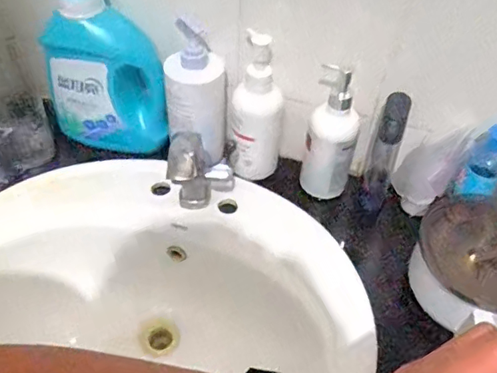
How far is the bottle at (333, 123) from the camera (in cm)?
69.2
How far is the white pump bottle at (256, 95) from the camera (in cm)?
69.2
